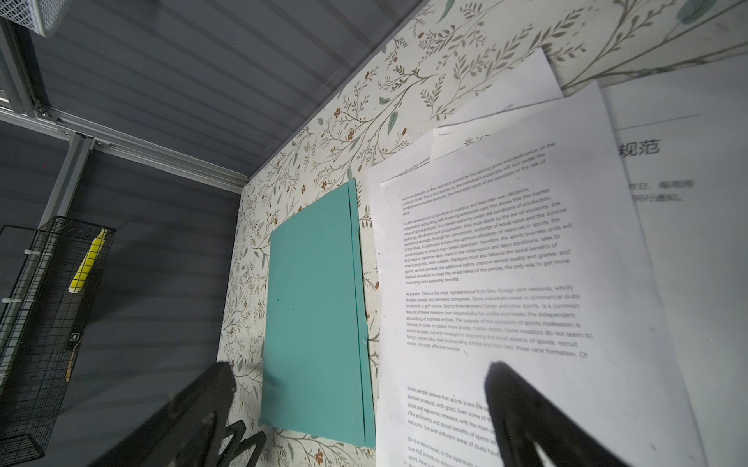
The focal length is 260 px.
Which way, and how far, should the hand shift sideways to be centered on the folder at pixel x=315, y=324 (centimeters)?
6.2 to the left
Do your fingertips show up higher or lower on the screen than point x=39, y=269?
lower
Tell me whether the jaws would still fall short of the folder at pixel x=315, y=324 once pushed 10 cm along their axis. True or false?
true
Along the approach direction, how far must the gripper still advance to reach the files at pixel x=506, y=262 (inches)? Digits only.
4.4
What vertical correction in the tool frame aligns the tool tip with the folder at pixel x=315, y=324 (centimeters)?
20.4 down
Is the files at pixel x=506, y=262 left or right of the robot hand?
right
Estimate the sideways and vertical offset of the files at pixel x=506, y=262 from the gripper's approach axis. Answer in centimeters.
11.9 to the right; 3.0 down
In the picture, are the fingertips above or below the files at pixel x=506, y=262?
below
